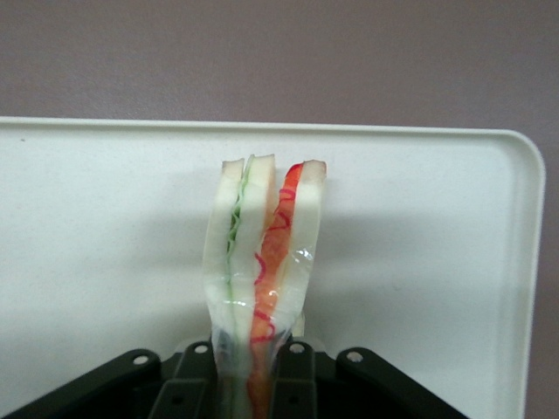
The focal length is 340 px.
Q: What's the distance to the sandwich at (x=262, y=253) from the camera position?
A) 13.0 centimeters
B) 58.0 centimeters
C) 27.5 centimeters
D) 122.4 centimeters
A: A) 13.0 centimeters
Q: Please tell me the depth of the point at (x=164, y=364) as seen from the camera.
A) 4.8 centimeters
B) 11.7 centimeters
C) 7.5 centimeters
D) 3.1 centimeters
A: B) 11.7 centimeters
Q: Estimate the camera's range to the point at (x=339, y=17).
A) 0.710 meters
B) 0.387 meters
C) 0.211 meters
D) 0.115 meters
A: C) 0.211 meters
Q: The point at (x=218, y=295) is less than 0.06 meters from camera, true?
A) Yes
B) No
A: B) No
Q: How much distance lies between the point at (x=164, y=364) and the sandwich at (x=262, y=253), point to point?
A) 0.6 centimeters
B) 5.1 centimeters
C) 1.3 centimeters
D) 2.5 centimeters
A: B) 5.1 centimeters
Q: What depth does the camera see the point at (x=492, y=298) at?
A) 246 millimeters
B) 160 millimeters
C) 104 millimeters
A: A) 246 millimeters
